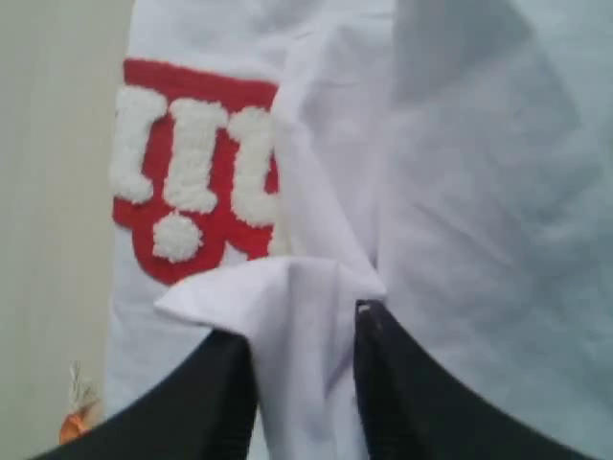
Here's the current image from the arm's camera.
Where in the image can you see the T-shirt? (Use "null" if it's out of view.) (479, 192)
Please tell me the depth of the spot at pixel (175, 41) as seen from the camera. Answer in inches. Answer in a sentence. In camera coordinates, the spot at pixel (175, 41) has a depth of 7.6 inches.
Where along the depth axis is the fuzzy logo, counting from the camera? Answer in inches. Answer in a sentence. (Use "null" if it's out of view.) Judging by eye, the fuzzy logo is 7.5 inches from the camera.
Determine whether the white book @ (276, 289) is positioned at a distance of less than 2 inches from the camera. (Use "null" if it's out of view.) null
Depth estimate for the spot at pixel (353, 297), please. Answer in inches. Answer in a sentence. Seen from the camera, the spot at pixel (353, 297) lies at a depth of 5.4 inches.
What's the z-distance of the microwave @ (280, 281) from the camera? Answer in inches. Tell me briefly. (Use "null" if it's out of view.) null
